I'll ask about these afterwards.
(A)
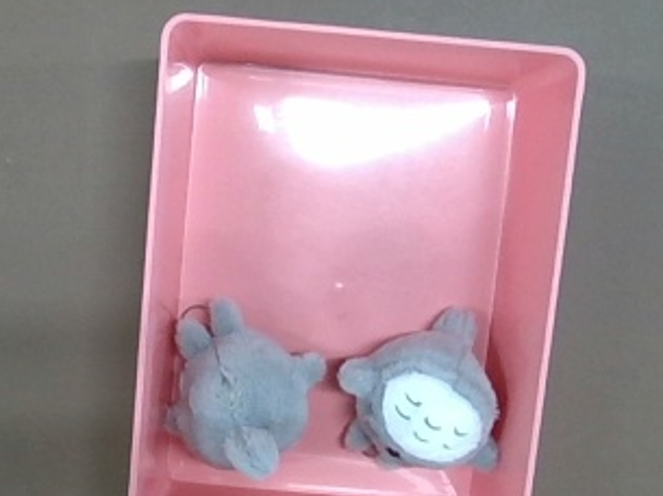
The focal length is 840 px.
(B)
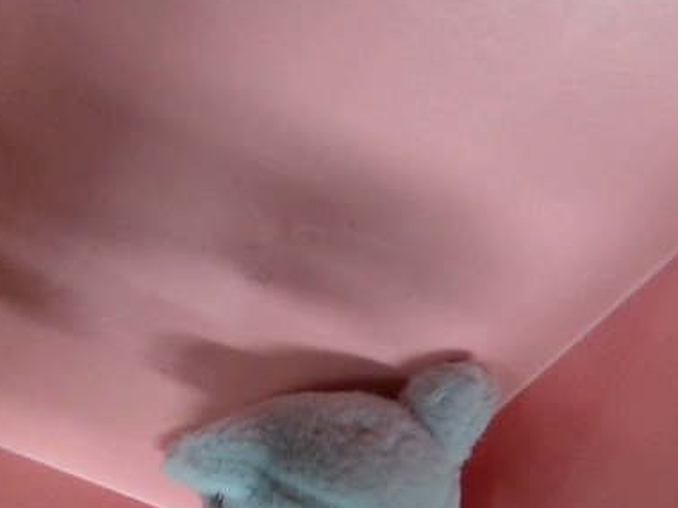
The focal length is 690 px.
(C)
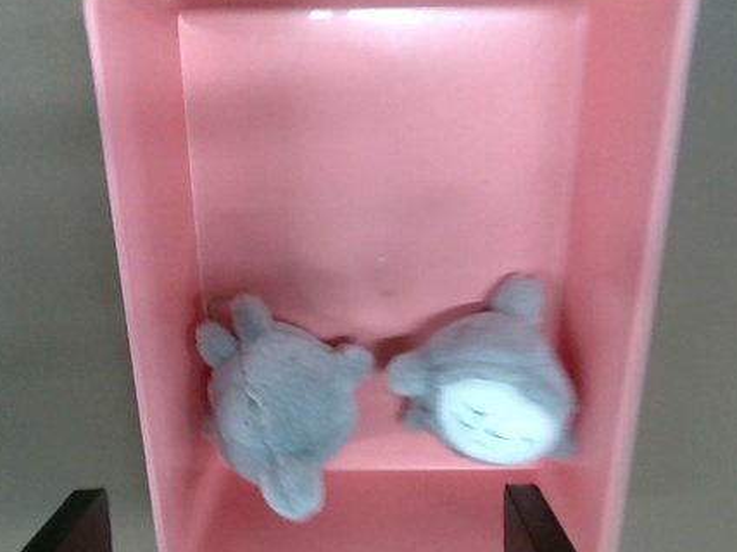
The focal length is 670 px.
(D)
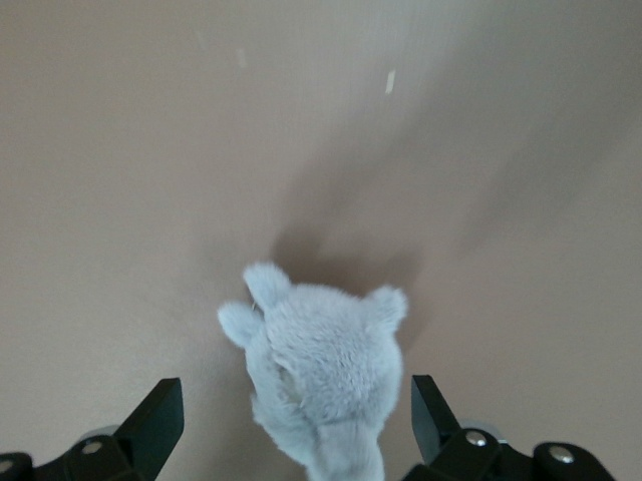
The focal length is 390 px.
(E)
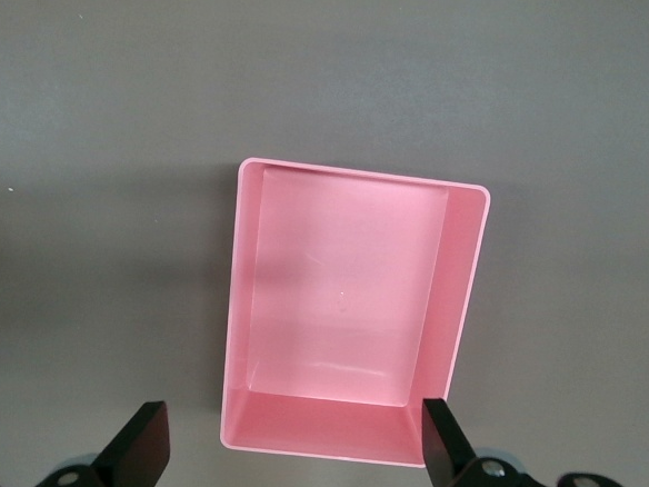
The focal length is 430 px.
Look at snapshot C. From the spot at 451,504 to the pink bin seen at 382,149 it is 0.227 m.
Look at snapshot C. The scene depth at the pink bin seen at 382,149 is 0.372 m.
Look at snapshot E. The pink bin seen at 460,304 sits 0.439 m from the camera.
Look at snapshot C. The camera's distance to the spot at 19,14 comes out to 0.344 m.
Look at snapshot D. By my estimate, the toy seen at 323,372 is 0.163 m from the camera.
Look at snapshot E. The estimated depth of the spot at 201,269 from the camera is 0.526 m.
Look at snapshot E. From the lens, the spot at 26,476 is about 0.596 m away.
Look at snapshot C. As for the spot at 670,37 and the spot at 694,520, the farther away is the spot at 694,520.
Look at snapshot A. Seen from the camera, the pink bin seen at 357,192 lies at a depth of 0.582 m.
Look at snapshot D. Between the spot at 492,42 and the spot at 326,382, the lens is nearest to the spot at 326,382.
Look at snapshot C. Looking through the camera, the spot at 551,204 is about 0.385 m away.
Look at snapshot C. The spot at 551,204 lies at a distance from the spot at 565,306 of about 0.062 m.
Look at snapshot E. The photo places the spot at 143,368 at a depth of 0.557 m.
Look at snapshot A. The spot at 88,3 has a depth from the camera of 0.560 m.
